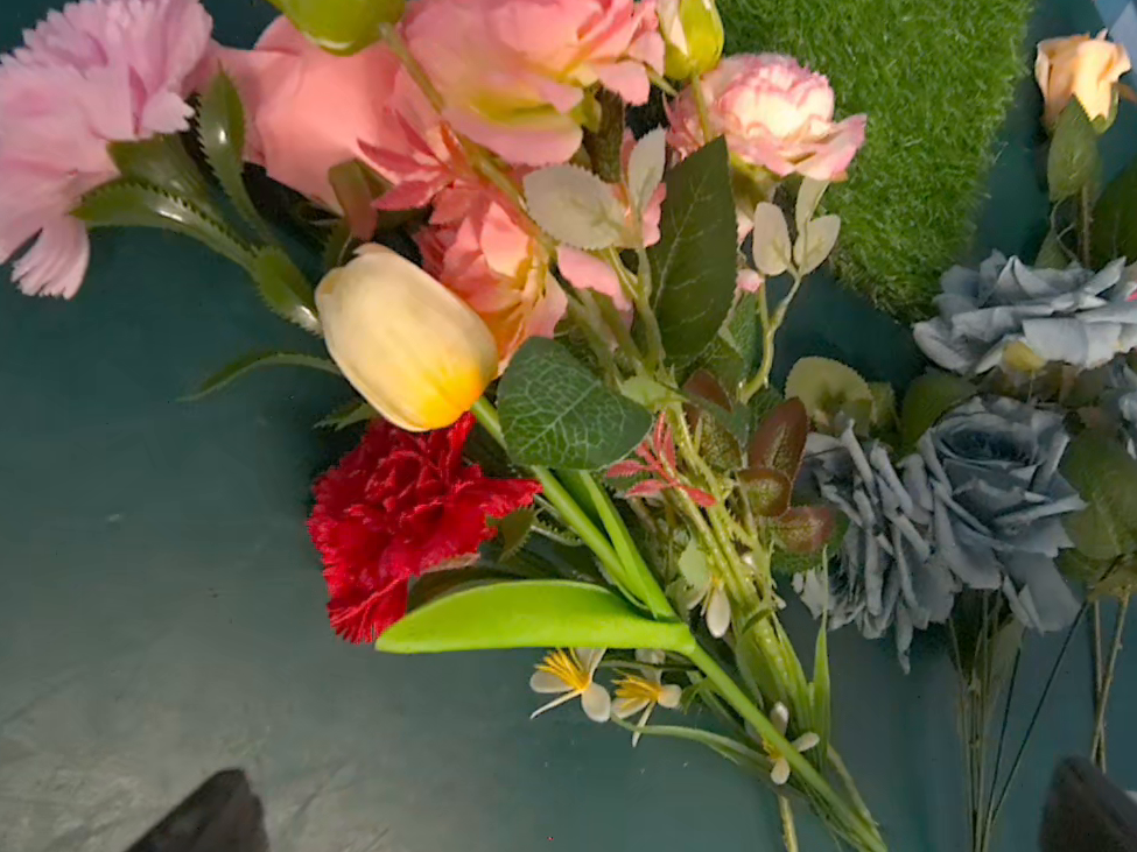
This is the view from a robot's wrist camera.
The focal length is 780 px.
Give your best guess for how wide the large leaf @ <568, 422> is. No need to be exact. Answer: 3 centimeters
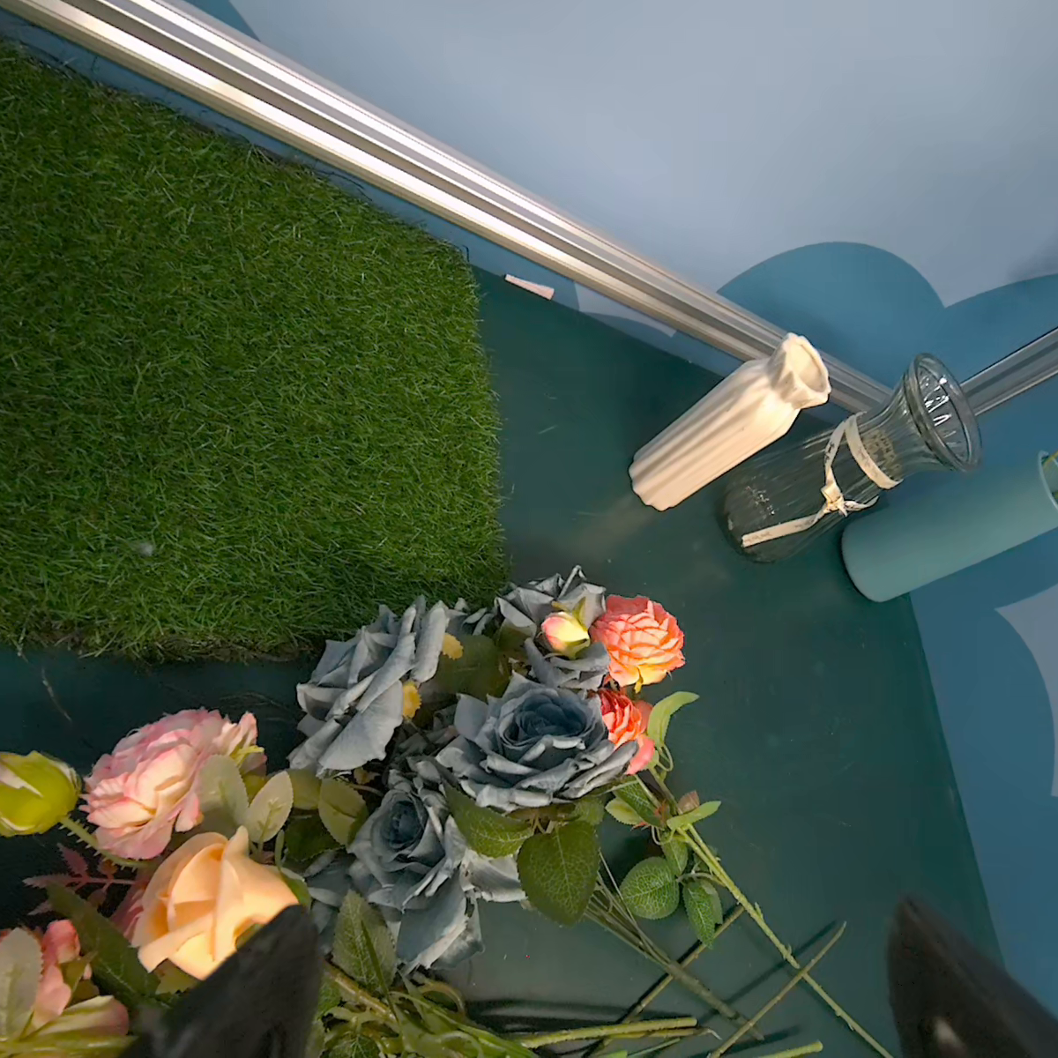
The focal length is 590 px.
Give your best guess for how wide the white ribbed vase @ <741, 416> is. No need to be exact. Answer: 6 centimeters
